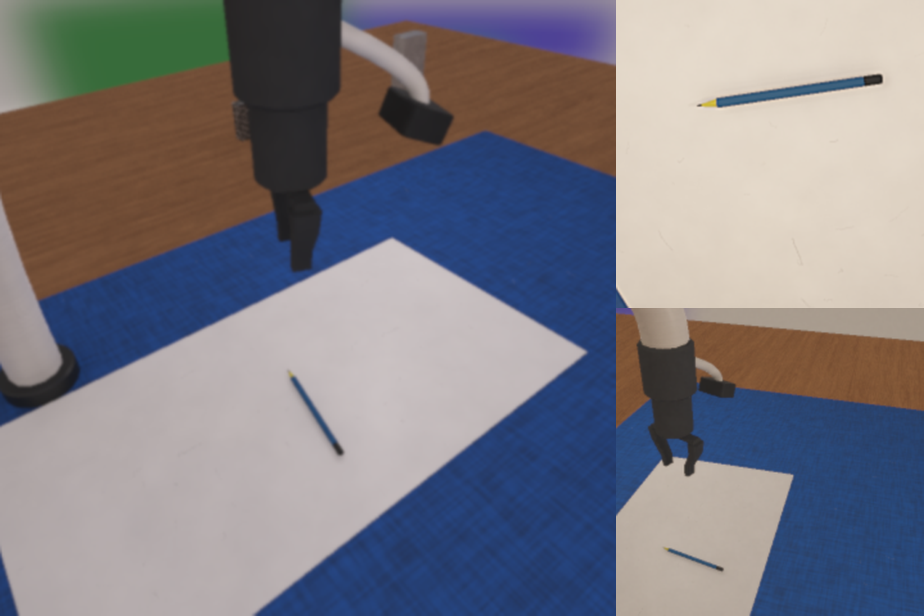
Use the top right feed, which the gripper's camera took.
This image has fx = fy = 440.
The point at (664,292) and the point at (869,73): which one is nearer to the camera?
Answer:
the point at (869,73)
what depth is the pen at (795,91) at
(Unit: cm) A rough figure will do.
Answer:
~31 cm
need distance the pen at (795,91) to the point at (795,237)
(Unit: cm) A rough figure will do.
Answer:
~13 cm
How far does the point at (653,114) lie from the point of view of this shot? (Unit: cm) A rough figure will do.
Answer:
~33 cm
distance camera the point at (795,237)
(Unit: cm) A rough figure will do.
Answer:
~37 cm
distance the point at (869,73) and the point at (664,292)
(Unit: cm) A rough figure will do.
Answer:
~26 cm
